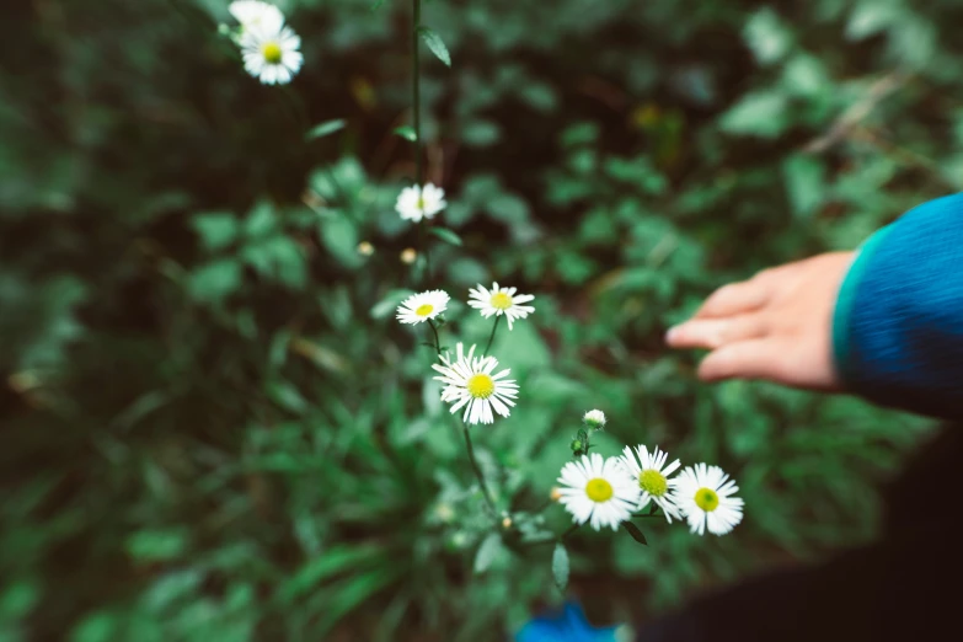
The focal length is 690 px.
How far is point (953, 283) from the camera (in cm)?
22.3
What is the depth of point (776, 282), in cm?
31.3
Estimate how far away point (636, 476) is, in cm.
19.4
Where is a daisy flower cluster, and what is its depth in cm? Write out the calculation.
Location: (646, 490)
Edge pixels: (560, 480), (742, 502)
Size in pixels = √((742 - 560)² + (502 - 480)²) = 183 px
True size ≈ 5.3 cm
Distance from the camera = focal length × true size / size in pixels = 690 × 5.3 / 183 = 20.0 cm
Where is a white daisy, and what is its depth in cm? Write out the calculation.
Location: (476, 386)
Edge pixels: (442, 359), (509, 412)
Size in pixels = √((509 - 442)² + (412 - 359)²) = 85 px
True size ≈ 2.6 cm
Distance from the camera = focal length × true size / size in pixels = 690 × 2.6 / 85 = 21.1 cm
